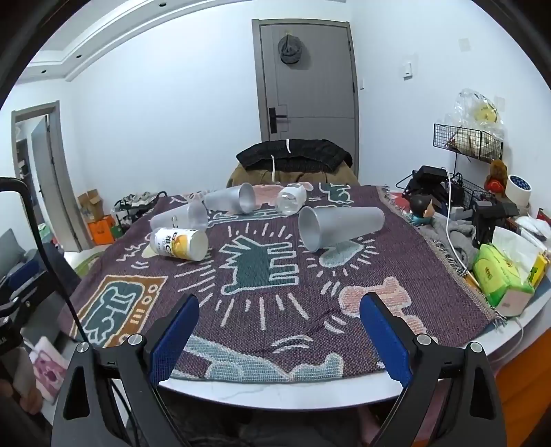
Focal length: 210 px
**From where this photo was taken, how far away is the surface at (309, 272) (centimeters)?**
The surface at (309, 272) sits about 35.9 centimeters away.

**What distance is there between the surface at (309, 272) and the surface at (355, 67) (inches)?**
I get 77.4 inches.

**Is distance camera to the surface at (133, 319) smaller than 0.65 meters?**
Yes

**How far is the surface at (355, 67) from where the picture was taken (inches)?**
It's 53.2 inches away.

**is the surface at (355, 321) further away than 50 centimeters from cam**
No

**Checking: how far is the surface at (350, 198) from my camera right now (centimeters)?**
I'd say 62.8 centimeters.

